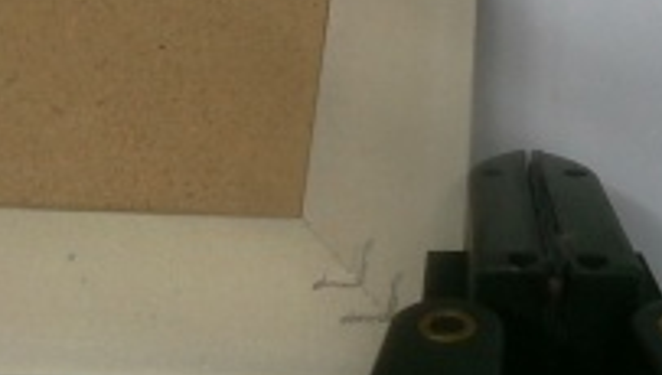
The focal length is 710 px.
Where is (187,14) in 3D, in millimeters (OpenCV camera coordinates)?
(-32, -40, 173)

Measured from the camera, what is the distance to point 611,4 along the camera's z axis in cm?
15.4

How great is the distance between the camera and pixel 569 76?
15.1cm

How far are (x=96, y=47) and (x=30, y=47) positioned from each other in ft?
0.052

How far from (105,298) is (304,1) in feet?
0.253

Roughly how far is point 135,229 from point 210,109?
31mm

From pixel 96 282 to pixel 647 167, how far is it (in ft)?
0.369

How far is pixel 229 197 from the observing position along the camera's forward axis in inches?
5.90

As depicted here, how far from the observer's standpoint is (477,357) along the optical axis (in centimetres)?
6.6

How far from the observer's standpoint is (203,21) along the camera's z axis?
0.171 metres

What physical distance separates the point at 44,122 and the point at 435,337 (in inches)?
5.00

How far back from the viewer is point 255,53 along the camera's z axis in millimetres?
166

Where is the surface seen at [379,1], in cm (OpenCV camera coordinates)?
(1.2, -4.2, 16.1)

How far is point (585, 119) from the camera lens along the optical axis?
0.147 meters

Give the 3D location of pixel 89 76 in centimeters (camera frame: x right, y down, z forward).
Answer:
(-5.4, -2.5, 17.3)

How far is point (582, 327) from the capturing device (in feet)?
0.246

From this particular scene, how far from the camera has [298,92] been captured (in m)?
0.158
